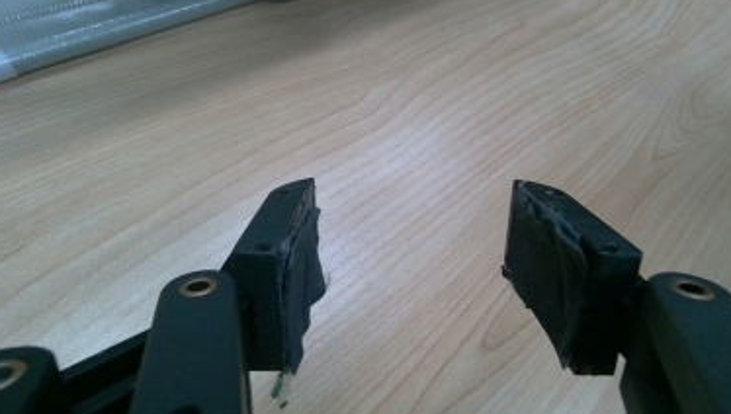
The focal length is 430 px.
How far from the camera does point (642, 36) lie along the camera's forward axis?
0.34 metres

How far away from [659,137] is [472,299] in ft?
0.65

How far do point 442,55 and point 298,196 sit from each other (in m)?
0.20

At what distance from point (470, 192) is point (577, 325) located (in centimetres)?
13.9

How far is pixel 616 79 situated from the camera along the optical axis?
29.9 centimetres

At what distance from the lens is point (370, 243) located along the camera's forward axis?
181 mm

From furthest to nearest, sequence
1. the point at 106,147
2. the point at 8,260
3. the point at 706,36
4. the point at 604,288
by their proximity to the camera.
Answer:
the point at 706,36
the point at 106,147
the point at 8,260
the point at 604,288

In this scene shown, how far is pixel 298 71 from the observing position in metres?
0.22

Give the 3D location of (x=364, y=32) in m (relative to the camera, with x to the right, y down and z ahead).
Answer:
(-0.001, -0.105, 0.253)

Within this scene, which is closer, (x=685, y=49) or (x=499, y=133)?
(x=499, y=133)

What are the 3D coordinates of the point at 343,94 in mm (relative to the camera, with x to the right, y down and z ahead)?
(-12, -59, 222)

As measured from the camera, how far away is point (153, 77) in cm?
19.7

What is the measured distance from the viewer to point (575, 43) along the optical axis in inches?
12.15

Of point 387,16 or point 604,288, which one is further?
point 387,16

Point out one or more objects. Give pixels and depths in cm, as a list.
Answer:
- tabletop (427, 90): 24.0 cm

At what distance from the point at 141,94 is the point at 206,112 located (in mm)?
29

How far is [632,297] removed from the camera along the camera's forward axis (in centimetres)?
7.2

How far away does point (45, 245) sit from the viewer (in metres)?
0.15
